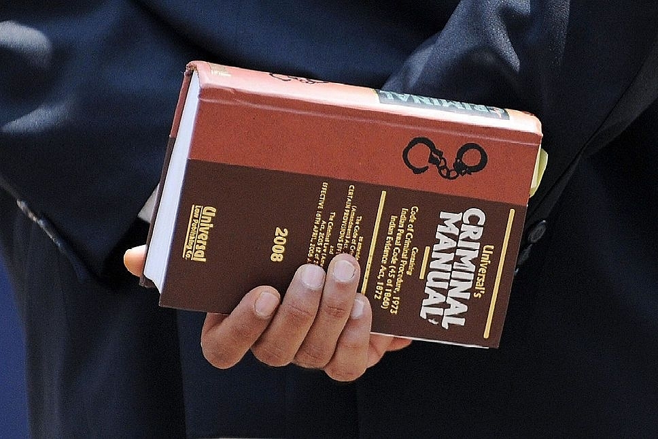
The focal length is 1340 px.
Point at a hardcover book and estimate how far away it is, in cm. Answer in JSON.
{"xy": [343, 197], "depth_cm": 66.4}
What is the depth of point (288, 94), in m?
0.647
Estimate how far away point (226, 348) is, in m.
0.720
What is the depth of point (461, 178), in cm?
67.0
